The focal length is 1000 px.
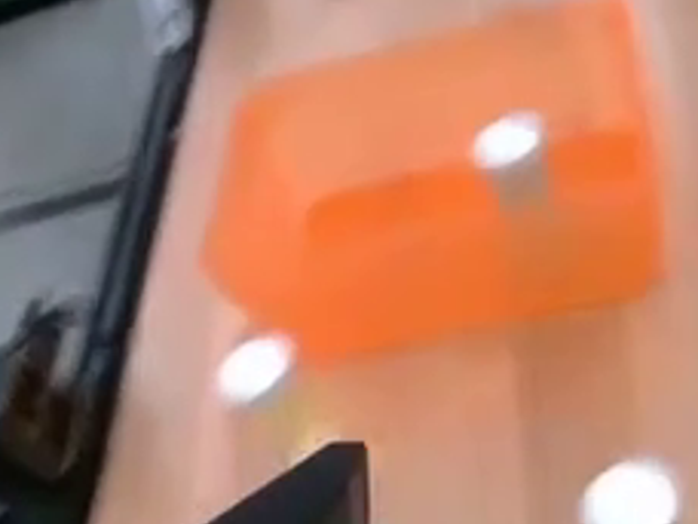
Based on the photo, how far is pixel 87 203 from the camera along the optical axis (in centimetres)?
209.7

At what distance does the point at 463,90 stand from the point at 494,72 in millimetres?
17

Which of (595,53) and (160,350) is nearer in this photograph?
(595,53)

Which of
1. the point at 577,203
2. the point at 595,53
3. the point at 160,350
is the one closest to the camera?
the point at 577,203

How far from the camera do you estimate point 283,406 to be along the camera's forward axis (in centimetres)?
36.1

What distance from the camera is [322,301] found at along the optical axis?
404mm

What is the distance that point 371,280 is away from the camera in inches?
15.44

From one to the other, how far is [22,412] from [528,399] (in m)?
0.21

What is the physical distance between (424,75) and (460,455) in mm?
184

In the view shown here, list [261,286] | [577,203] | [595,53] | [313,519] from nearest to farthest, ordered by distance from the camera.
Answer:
[313,519] < [577,203] < [261,286] < [595,53]

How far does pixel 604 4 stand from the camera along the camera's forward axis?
1.407 ft

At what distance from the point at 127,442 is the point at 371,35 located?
0.961ft

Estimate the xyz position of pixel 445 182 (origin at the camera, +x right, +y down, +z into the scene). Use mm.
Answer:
(49, -38, 490)

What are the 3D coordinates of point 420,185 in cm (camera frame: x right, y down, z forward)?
(3.7, -3.7, 49.7)

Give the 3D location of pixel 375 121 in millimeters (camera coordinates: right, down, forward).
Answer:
(14, -67, 486)

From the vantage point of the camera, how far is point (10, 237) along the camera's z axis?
6.942ft

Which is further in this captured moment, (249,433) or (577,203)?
(249,433)

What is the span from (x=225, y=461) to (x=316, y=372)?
54 mm

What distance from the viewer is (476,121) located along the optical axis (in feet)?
1.57

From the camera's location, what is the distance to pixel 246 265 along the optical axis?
1.370ft

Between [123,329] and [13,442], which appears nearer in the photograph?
[13,442]

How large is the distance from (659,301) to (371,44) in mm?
284

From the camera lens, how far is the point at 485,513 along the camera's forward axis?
354 mm
